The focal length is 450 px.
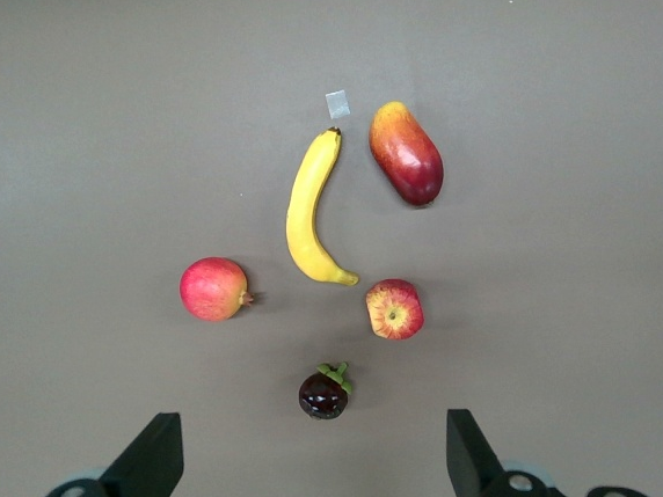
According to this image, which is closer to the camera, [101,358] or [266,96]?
[266,96]

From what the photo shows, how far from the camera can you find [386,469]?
60.7 cm

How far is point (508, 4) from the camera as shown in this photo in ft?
1.657

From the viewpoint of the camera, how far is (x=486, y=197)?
1.771 feet

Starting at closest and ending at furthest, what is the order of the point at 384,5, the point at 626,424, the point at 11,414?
the point at 384,5
the point at 626,424
the point at 11,414

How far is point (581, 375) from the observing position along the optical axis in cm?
56.2

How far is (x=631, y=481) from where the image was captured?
578mm

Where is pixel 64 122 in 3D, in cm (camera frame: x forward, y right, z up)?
(57.3, -33.6, 15.9)

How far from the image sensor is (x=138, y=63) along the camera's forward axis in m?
0.553

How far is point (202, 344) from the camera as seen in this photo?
60.3 cm

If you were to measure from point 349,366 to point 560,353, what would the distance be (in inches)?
10.66

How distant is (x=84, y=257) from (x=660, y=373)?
0.760m

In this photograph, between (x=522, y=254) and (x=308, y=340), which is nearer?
(x=522, y=254)

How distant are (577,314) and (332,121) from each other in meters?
0.389

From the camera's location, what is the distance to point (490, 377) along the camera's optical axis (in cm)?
57.3

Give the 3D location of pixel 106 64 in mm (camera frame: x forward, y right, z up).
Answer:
(557, -276, 226)

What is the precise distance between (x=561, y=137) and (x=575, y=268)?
16.0 cm

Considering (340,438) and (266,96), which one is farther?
(340,438)

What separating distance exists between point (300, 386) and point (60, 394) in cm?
34.7

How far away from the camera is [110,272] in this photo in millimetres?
598

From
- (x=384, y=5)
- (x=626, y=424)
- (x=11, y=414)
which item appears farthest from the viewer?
(x=11, y=414)

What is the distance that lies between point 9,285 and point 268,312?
0.354m

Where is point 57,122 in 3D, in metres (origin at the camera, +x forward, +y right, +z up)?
(0.573, -0.345, 0.159)
